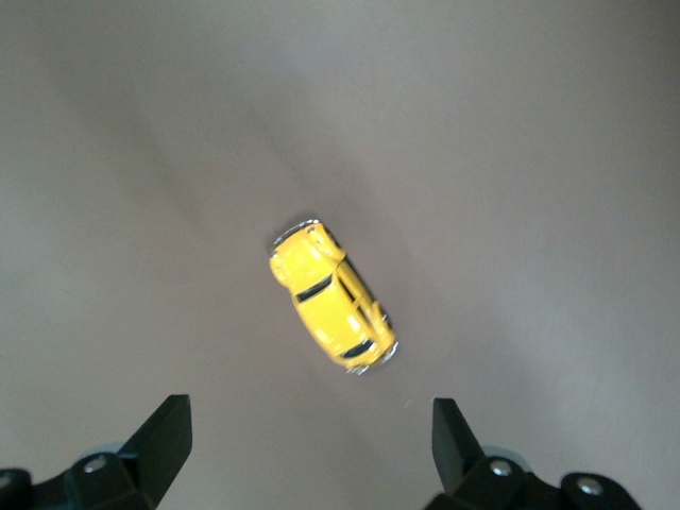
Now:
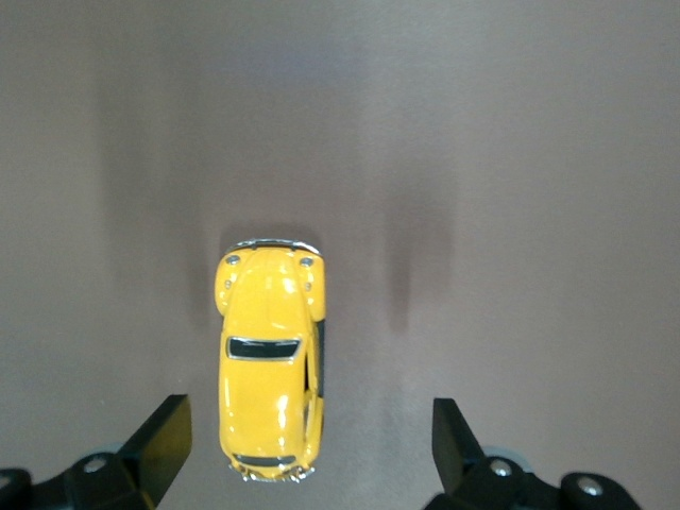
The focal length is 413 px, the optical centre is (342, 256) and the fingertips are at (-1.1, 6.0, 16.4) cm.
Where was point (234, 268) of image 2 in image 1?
[277, 257]
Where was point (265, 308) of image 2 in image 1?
[304, 268]
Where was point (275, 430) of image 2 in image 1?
[354, 332]
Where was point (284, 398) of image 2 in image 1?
[348, 313]
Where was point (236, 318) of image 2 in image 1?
[293, 282]
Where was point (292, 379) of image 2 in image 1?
[341, 297]
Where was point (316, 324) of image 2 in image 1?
[341, 261]
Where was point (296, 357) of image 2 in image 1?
[333, 283]
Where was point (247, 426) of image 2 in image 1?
[336, 336]
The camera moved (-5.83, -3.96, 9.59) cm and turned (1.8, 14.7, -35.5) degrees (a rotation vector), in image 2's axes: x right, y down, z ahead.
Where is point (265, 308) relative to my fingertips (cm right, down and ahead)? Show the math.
Same point in image 1: (304, 268)
Lens distortion: small
Without the rotation = (304, 268) rotated by (-1.8, -14.7, 35.5) degrees = (195, 222)
Parallax in y = 222 - 308 = -86 px
Pixels from centre = 222 - 256 = -34 px
Depth = (focal length × move down - pixels from centre × move ahead) / parallax = (413 × (-3.96) - (-34) × 9.59) / (-86) = (-1635.48 - (-326.06)) / (-86) = -1309.42 / (-86) = 15.2 cm
Right of the camera = (x - centre x) × depth / focal length = (265 - 342) × 15.2 / 413 = -2.8 cm
Down from the camera = (y - centre y) × depth / focal length = (308 - 256) × 15.2 / 413 = 1.9 cm
Offset = (right, down, depth) - fingertips = (-2.8, 1.9, 15.2) - (-1.1, 6.0, 16.4) = (-1.7, -4.1, -1.2) cm
Between the fingers? no
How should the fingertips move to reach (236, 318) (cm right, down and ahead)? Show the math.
Same point in image 1: (293, 282)
Lens distortion: small
Without the rotation = (293, 282) rotated by (-1.8, -14.7, 35.5) degrees = (176, 227)
Parallax in y = 227 - 318 = -91 px
Pixels from centre = 227 - 256 = -29 px
Depth = (focal length × move down - pixels from centre × move ahead) / parallax = (413 × (-3.96) - (-29) × 9.59) / (-91) = (-1635.48 - (-278.11)) / (-91) = -1357.37 / (-91) = 14.9 cm
Right of the camera = (x - centre x) × depth / focal length = (236 - 342) × 14.9 / 413 = -3.8 cm
Down from the camera = (y - centre y) × depth / focal length = (318 - 256) × 14.9 / 413 = 2.2 cm
Offset = (right, down, depth) - fingertips = (-3.8, 2.2, 14.9) - (-1.1, 6.0, 16.4) = (-2.7, -3.8, -1.5) cm
Between the fingers? no
